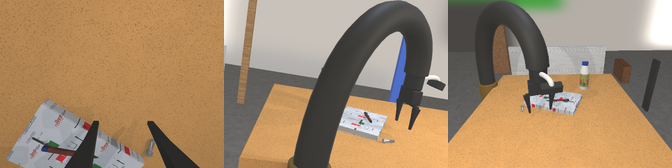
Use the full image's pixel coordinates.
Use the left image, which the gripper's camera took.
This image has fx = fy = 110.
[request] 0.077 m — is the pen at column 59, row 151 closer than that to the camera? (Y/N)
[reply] N
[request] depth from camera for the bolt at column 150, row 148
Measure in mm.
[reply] Maybe 191 mm.
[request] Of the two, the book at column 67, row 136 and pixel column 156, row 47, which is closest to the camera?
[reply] The nearer one is pixel column 156, row 47.
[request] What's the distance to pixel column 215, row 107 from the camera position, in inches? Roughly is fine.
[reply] It's roughly 7 in from the lens.
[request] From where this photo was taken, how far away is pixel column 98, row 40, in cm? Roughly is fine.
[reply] It's roughly 14 cm from the lens.
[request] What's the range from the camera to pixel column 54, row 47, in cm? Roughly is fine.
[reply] Maybe 14 cm.
